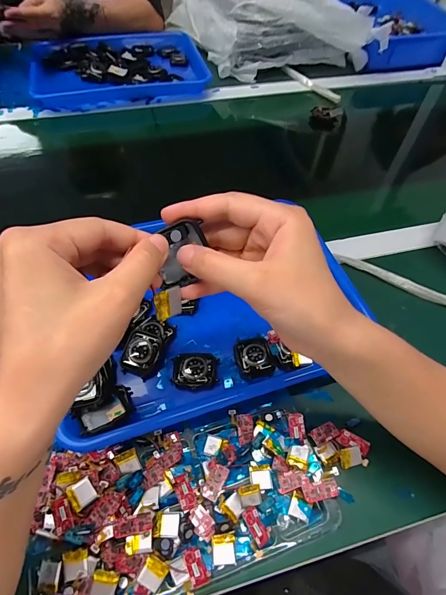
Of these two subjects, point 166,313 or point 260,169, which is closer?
point 166,313

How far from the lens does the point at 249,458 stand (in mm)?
307

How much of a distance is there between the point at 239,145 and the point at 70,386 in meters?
2.307

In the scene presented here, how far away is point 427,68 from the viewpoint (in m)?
0.748

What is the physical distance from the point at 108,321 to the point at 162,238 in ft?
0.219

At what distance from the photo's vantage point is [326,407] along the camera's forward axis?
344 mm

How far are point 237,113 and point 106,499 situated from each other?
78.7 cm

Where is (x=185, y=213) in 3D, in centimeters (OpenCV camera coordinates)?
(-2.3, -5.0, 21.8)

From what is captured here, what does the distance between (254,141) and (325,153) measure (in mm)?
669

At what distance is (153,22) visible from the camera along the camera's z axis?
0.843m

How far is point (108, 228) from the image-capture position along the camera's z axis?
19.2 cm

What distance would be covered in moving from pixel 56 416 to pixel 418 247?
0.490 meters

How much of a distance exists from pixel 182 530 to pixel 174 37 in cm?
91.1

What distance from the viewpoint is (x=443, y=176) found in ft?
2.746

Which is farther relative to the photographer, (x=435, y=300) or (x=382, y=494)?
(x=435, y=300)

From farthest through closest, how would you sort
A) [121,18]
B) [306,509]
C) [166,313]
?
[121,18] → [306,509] → [166,313]

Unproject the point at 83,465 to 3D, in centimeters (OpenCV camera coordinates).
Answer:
(-11.7, 14.2, 28.2)

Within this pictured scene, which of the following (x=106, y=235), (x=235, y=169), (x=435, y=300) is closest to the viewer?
(x=106, y=235)

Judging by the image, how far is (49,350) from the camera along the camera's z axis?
152 millimetres

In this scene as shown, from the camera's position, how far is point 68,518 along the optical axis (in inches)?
10.28

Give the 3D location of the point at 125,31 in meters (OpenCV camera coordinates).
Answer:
(-0.214, -0.580, 0.816)

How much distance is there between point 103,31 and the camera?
78.0cm

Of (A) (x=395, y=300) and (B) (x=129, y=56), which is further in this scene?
(B) (x=129, y=56)
